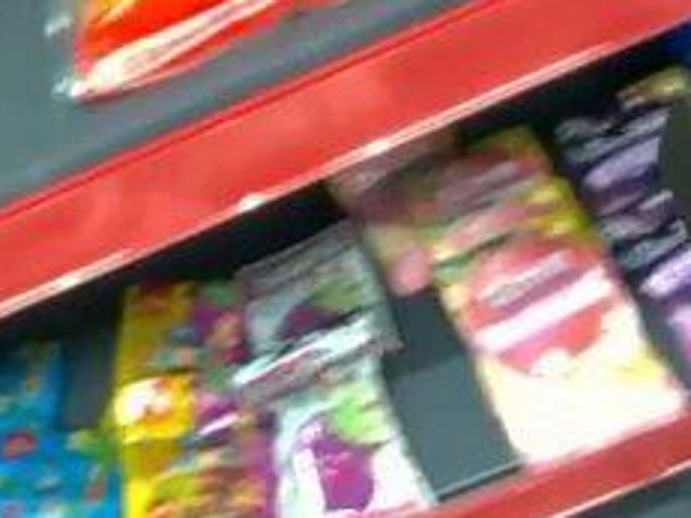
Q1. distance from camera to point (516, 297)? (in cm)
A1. Its depth is about 72.6 cm.

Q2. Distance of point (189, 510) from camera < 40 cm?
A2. Nope

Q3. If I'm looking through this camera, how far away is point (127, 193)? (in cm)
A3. Its depth is about 36.7 cm.

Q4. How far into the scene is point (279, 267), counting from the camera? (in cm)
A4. 82.2 cm, roughly.

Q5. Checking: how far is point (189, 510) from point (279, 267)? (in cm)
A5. About 21.2 cm.

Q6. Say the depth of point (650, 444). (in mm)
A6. That's 699 mm.

